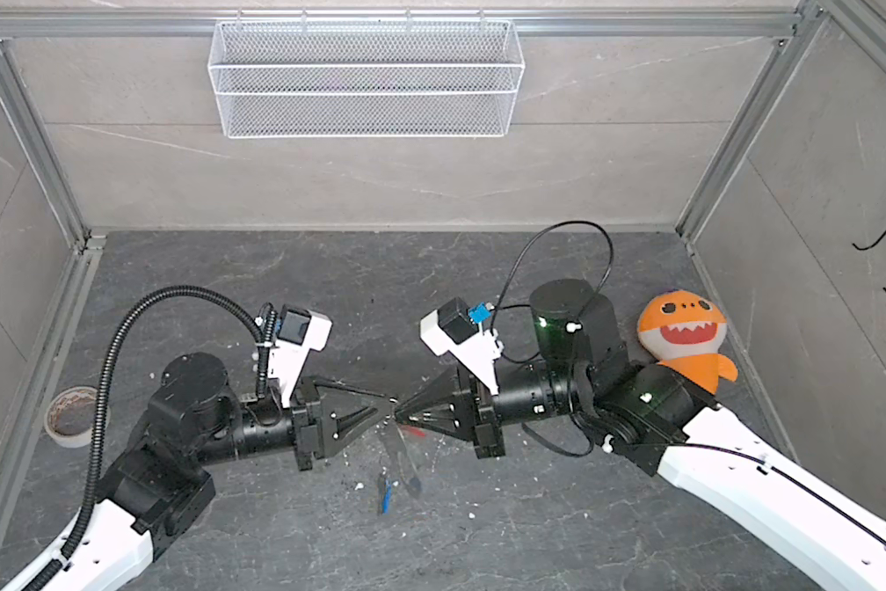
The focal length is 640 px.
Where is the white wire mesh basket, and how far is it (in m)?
(467, 85), 0.901 m
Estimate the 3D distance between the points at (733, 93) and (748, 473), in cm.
78.8
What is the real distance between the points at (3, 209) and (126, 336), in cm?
63.1
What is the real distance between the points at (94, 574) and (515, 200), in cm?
95.7
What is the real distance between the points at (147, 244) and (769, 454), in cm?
103.5
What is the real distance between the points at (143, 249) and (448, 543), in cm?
75.4
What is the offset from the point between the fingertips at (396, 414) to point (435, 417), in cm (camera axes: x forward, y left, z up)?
-0.2, -3.9, -0.2
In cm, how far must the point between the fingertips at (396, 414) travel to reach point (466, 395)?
8.3
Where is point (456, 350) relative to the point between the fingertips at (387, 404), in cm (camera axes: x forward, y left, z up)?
-5.8, -6.1, 6.1
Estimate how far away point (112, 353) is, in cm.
53.6
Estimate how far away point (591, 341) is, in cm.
54.4
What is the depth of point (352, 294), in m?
1.141
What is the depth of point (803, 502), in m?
0.458
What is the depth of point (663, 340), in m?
1.005
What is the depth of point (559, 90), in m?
1.035
